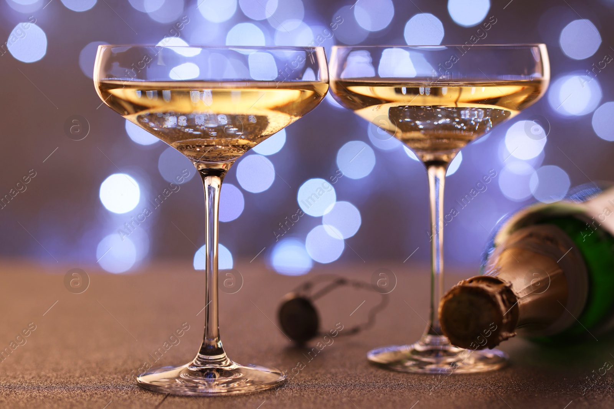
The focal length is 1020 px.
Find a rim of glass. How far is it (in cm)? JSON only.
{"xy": [223, 48], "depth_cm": 47.6}
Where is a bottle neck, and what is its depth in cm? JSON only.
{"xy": [519, 289], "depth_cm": 51.0}
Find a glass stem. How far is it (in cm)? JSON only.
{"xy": [211, 300], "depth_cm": 51.0}
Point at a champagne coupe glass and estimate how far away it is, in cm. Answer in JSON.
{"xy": [212, 141], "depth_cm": 49.4}
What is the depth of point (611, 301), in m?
0.55
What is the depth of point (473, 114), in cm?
54.6
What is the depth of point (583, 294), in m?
0.54
